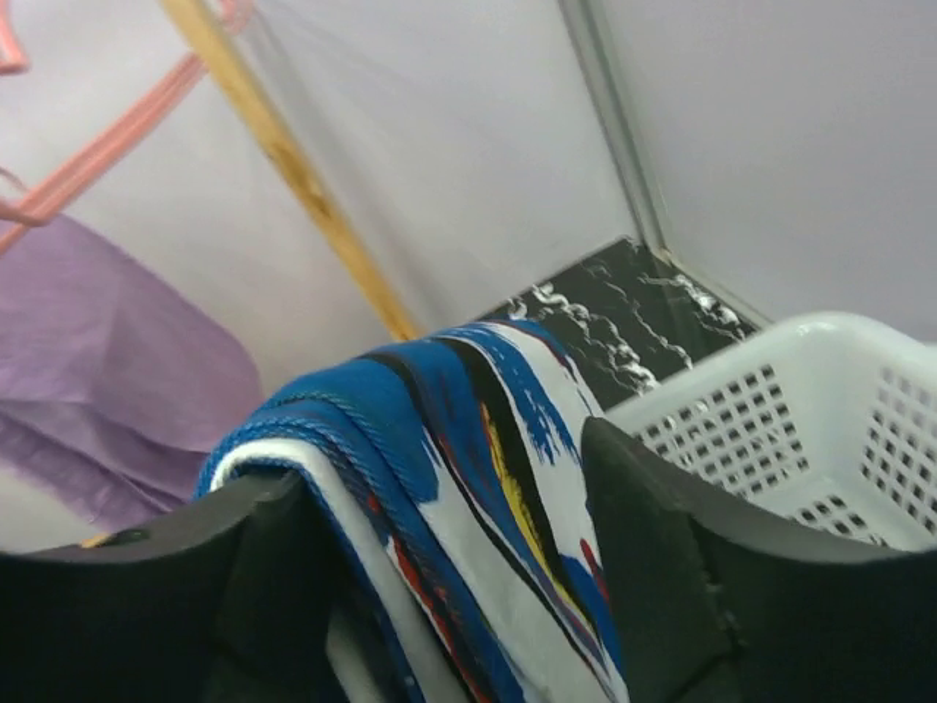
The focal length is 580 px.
**The basket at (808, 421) is on the left or the right of the end effector?**
Right.

